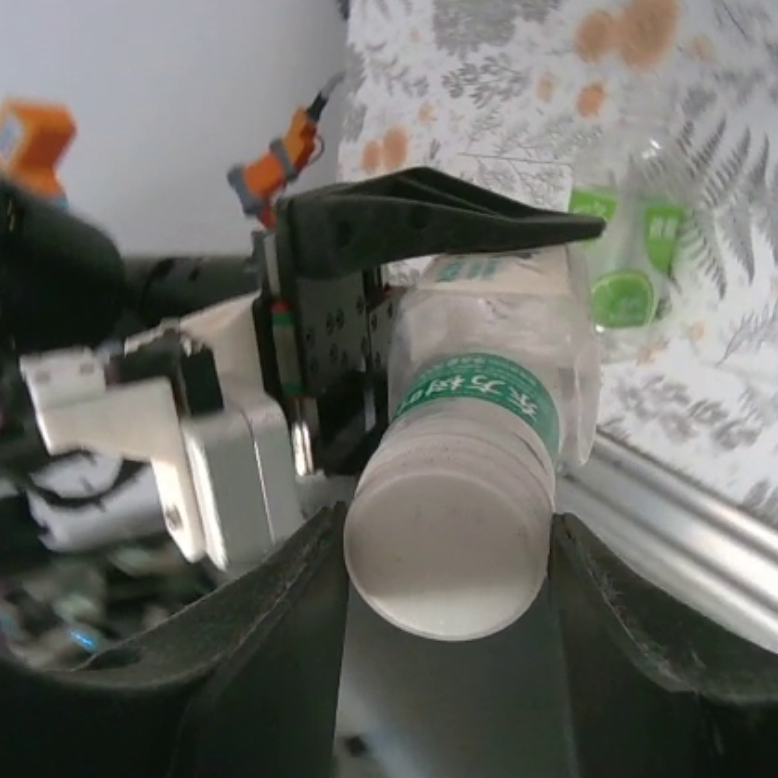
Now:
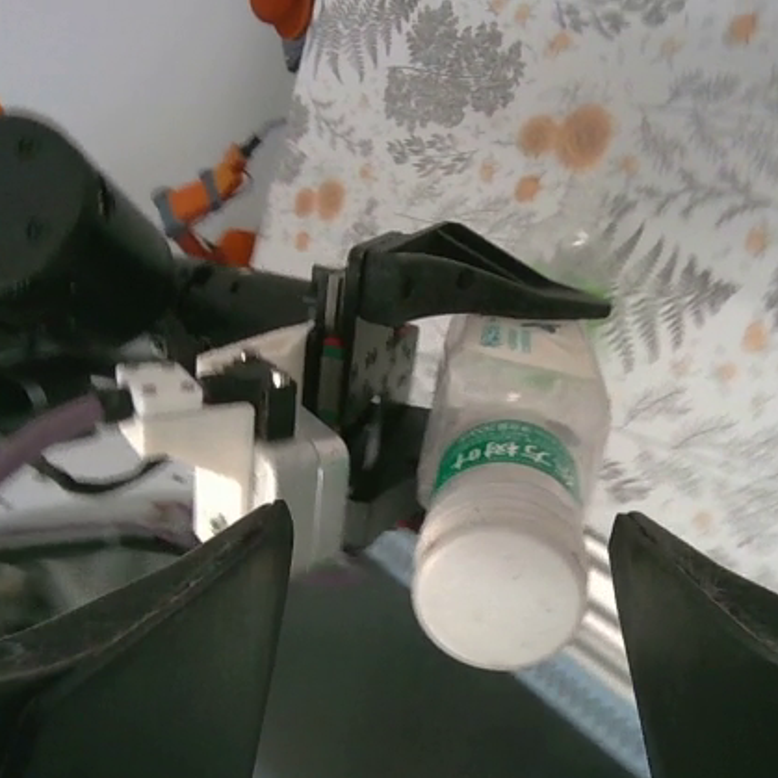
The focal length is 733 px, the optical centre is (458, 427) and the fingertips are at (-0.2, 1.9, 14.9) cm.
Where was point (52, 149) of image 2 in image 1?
out of view
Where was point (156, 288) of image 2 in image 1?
[107, 290]
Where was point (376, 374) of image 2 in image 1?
[349, 338]
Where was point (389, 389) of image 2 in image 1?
[375, 354]
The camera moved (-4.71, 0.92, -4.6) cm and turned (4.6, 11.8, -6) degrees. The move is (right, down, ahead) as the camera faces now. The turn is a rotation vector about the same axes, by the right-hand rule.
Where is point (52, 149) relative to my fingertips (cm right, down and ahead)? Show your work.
Match in image 1: out of view, so can't triangulate
Depth by eye ≈ 20.6 cm
Right of the camera = (x − centre x) × depth / focal length = (52 − 458) × 20.6 / 733 = -11.4 cm
Down from the camera = (y − centre y) × depth / focal length = (149 − 427) × 20.6 / 733 = -7.8 cm
From the fingertips = (right, down, depth) − fingertips = (-11.4, -7.8, 20.6) − (-0.2, 1.9, 14.9) = (-11.2, -9.7, 5.7) cm
Would closing now pinch that exact spot? no
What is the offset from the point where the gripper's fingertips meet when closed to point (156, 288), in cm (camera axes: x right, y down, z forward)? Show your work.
Match in image 1: (107, 290)
Lens distortion: small
Corrected for the turn = (107, 290) rotated by (-4.6, -11.8, 6) degrees = (-78, 288)
Shift in x = -78 − 156 = -234 px
Pixels from centre = -78 − 458 = -536 px
Depth = (focal length × move right − pixels from centre × move ahead) / shift = (733 × (-4.71) − (-536) × (-4.6)) / (-234) = (-3452.43 − 2465.6) / (-234) = -5918.03 / (-234) = 25.3 cm
Right of the camera = (x − centre x) × depth / focal length = (156 − 458) × 25.3 / 733 = -10.4 cm
Down from the camera = (y − centre y) × depth / focal length = (288 − 427) × 25.3 / 733 = -4.8 cm
From the fingertips = (right, down, depth) − fingertips = (-10.4, -4.8, 25.3) − (-0.2, 1.9, 14.9) = (-10.2, -6.7, 10.4) cm
Would closing now pinch that exact spot? no
